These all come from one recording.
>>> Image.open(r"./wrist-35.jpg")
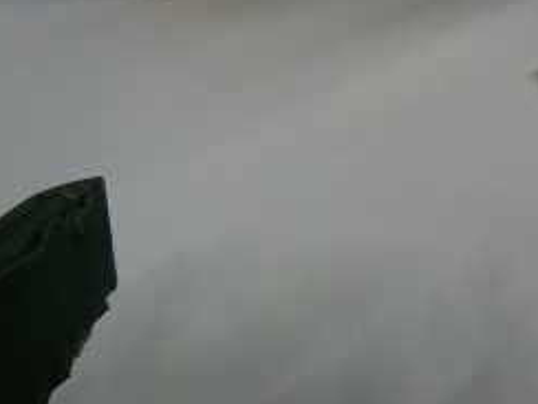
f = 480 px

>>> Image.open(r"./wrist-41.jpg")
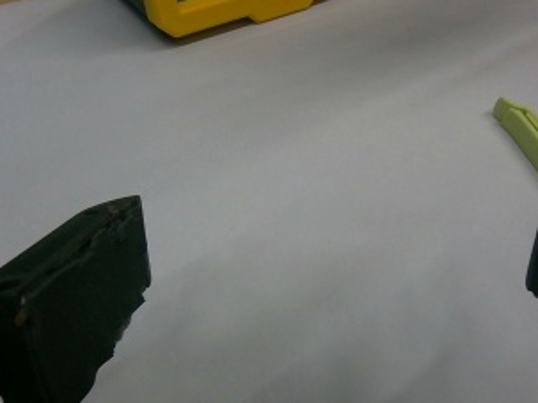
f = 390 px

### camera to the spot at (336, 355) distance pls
133 mm

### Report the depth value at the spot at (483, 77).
240 mm

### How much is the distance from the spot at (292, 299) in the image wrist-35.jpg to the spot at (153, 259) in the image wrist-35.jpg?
48 mm

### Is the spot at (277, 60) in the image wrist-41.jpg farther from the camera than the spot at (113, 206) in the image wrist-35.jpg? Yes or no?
yes

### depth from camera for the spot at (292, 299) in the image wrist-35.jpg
150 mm

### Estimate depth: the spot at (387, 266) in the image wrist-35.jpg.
156 mm

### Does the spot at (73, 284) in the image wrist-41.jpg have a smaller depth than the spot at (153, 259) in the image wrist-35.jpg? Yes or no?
yes

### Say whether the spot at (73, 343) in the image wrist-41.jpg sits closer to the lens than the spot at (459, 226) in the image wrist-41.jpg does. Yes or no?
yes

